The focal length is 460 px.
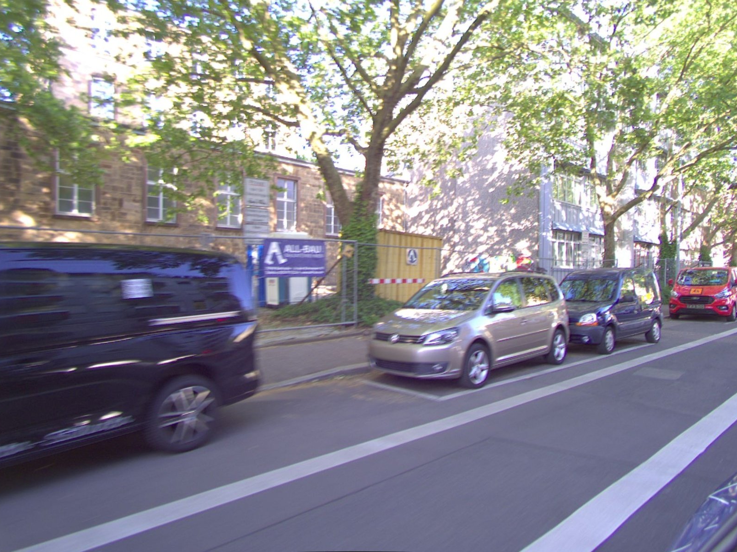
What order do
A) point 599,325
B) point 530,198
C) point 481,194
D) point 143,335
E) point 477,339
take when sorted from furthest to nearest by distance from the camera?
point 481,194 > point 530,198 > point 599,325 > point 477,339 > point 143,335

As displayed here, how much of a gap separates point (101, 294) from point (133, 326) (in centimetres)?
36

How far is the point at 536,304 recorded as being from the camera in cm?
783

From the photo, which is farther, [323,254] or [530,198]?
[530,198]

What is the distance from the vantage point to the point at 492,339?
21.7 ft

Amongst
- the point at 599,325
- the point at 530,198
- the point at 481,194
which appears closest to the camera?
the point at 599,325

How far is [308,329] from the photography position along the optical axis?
10033 mm

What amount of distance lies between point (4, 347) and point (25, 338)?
0.13 metres

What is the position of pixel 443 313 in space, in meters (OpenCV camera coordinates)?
(1.07, 0.52, 6.61)

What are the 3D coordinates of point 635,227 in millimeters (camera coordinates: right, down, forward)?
(19829, -3496, 34419)

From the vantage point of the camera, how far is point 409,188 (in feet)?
110

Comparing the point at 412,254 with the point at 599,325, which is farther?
the point at 412,254

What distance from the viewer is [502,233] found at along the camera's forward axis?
27.9 meters

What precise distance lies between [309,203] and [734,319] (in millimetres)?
20792

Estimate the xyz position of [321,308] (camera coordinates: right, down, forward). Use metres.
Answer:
(-1.13, 0.76, 11.01)

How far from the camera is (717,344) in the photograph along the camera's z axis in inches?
415

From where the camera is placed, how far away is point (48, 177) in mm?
18951

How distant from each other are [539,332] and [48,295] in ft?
22.6

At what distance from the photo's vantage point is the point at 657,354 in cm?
907

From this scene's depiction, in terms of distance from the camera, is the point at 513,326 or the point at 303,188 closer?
the point at 513,326

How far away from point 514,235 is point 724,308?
1197 centimetres

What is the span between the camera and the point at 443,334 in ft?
20.5

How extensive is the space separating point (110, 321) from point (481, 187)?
27548 millimetres
